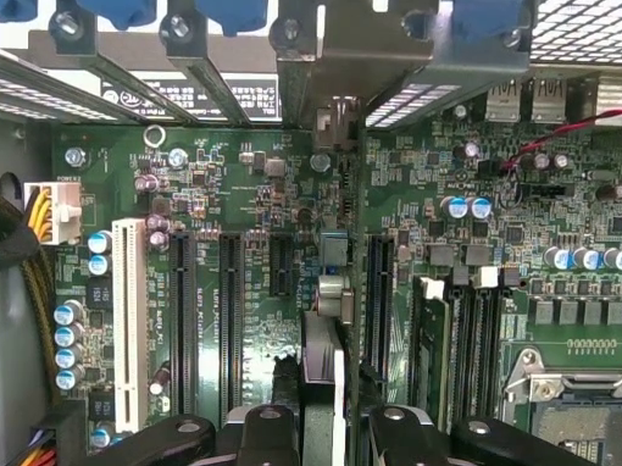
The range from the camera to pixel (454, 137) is 19.9 centimetres.
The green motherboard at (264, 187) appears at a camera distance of 19.8 centimetres.
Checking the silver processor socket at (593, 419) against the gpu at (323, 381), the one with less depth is the gpu.
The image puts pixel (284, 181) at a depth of 19.8 centimetres.
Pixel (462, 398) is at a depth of 20.9 centimetres.
